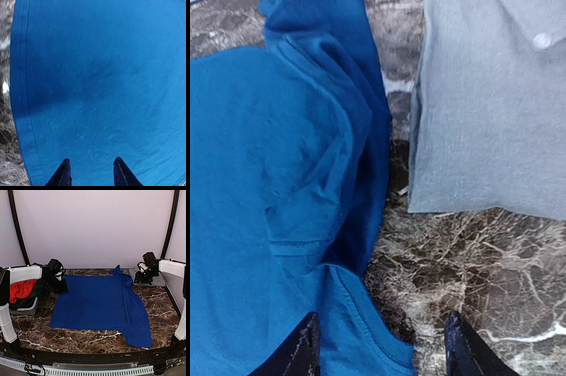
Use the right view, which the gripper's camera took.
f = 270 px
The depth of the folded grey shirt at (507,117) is 15.0 cm.
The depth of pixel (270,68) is 19.9 cm.
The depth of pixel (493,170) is 15.0 cm.
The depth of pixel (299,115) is 19.5 cm.
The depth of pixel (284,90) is 19.7 cm.
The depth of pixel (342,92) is 16.6 cm.
